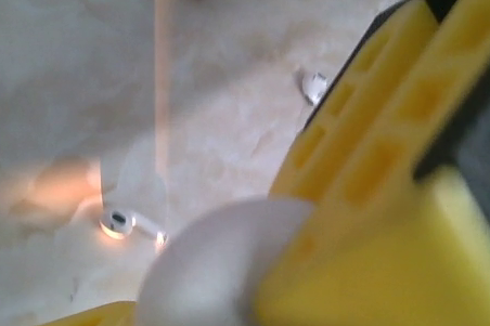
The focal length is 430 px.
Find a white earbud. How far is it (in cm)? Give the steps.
Pixel: (119, 221)
Edges: (100, 220), (165, 233)
Size in the image = sqrt((165 - 100)^2 + (233 - 220)^2) = 66 px
Physical size: about 3.1 cm
Distance from the camera = focal length * physical size / size in the image = 430 * 3.1 / 66 = 20.2 cm
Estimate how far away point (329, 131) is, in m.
0.09
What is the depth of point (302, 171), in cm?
8.7
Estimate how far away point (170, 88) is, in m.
0.24
